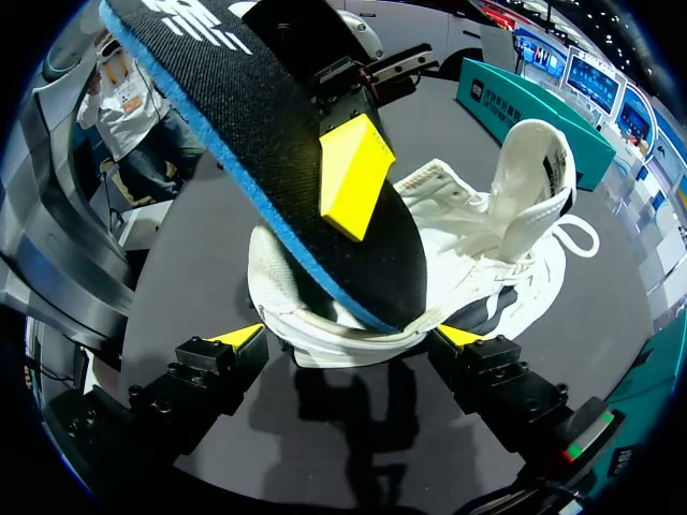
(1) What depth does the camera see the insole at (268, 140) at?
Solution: 5.5 cm
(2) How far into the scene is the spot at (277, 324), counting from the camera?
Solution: 9.9 cm
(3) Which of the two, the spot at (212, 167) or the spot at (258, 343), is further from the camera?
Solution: the spot at (212, 167)
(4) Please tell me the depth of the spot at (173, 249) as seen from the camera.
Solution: 23.9 cm
